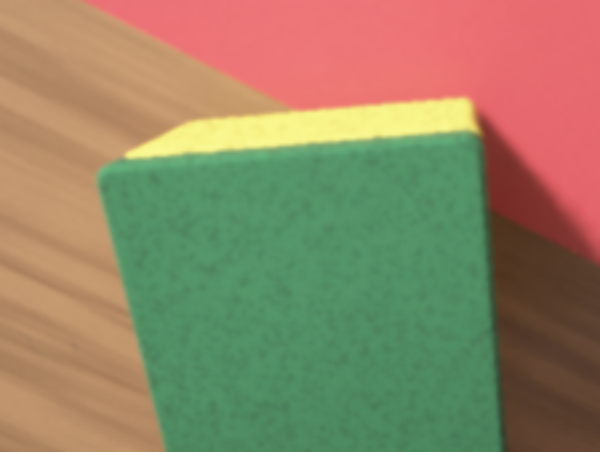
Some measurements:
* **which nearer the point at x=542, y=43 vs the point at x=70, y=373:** The point at x=542, y=43.
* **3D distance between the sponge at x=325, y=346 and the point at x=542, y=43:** 2.6 inches.
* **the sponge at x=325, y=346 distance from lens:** 4.1 inches.
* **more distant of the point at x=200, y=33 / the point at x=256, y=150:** The point at x=200, y=33.
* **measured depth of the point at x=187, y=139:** 4.5 inches.
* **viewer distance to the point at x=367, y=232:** 3.8 inches.
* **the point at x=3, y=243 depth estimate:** 6.0 inches.
